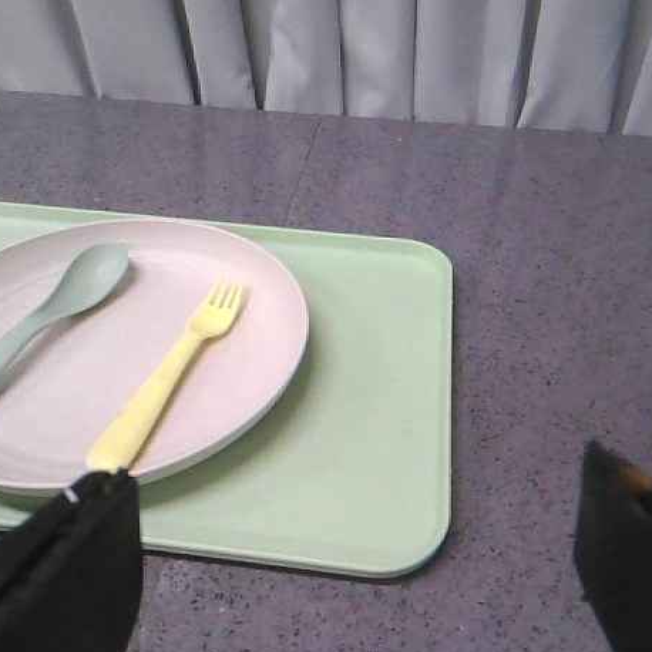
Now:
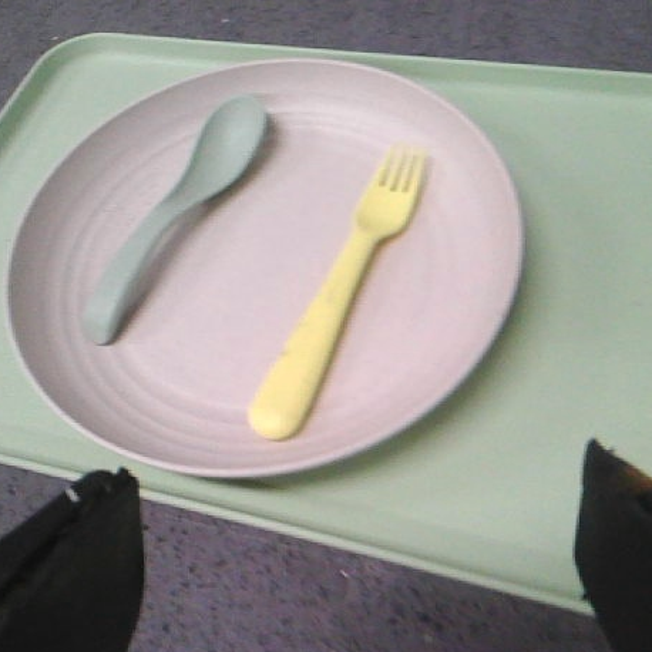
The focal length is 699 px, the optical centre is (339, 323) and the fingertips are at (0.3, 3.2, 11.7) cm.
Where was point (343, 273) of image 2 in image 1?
[175, 360]
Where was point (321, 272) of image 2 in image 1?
[158, 361]
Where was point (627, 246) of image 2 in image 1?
[387, 345]
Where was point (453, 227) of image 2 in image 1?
[264, 332]
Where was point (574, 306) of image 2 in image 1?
[348, 383]
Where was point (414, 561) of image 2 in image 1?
[213, 550]
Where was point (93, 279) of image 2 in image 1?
out of view
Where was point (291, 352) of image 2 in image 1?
[126, 412]
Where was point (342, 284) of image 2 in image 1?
[173, 367]
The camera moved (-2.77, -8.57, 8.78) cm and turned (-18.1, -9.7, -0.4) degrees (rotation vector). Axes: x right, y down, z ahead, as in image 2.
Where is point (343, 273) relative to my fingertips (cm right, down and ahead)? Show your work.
Same point in image 1: (175, 360)
Lens distortion: small
With the camera's turn undone = (175, 360) rotated by (18.1, 9.7, 0.4) degrees = (294, 135)
Shift in y = 135 − 273 = -138 px
Pixels from centre = 135 − 323 = -188 px
Depth = (focal length × move down − pixels from centre × move ahead) ÷ shift = (699 × (-8.57) − (-188) × 8.78) ÷ (-138) = (-5990.43 − (-1650.64)) ÷ (-138) = -4339.79 ÷ (-138) = 31.4 cm
Right of the camera = (x − centre x) × depth ÷ focal length = (343 − 339) × 31.4 ÷ 699 = 0.2 cm
Down from the camera = (y − centre y) × depth ÷ focal length = (273 − 323) × 31.4 ÷ 699 = -2.2 cm
Offset = (right, down, depth) − fingertips = (0.2, -2.2, 31.4) − (0.3, 3.2, 11.7) = (-0.1, -5.4, 19.7) cm
Is that point where the fingertips would close? no
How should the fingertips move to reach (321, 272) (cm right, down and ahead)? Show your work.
Same point in image 1: (158, 361)
Lens distortion: small
With the camera's turn undone = (158, 361) rotated by (18.1, 9.7, 0.4) degrees = (278, 137)
Shift in y = 137 − 272 = -135 px
Pixels from centre = 137 − 323 = -186 px
Depth = (focal length × move down − pixels from centre × move ahead) ÷ shift = (699 × (-8.57) − (-186) × 8.78) ÷ (-135) = (-5990.43 − (-1633.08)) ÷ (-135) = -4357.35 ÷ (-135) = 32.3 cm
Right of the camera = (x − centre x) × depth ÷ focal length = (321 − 339) × 32.3 ÷ 699 = -0.8 cm
Down from the camera = (y − centre y) × depth ÷ focal length = (272 − 323) × 32.3 ÷ 699 = -2.4 cm
Offset = (right, down, depth) − fingertips = (-0.8, -2.4, 32.3) − (0.3, 3.2, 11.7) = (-1.1, -5.6, 20.6) cm
Is that point where the fingertips would close? no
